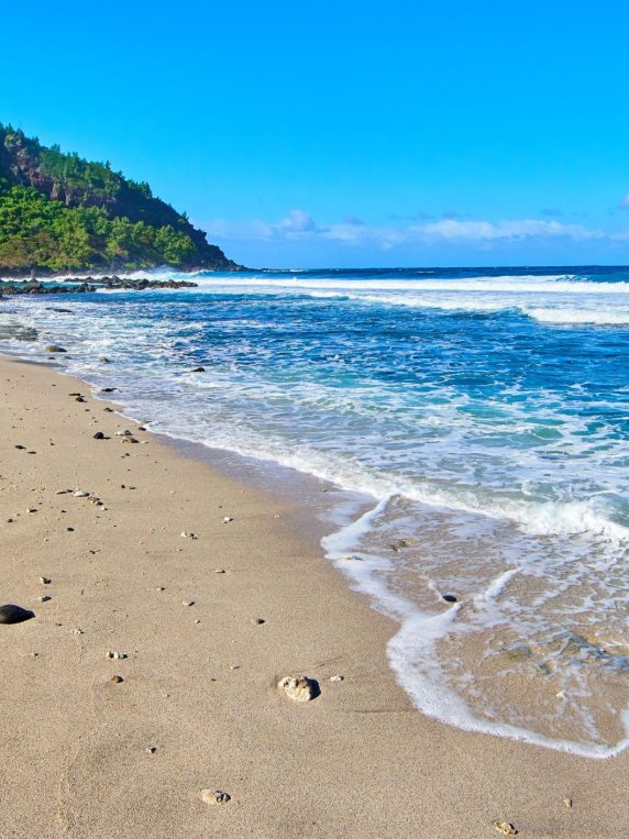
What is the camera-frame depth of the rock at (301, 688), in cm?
306.8
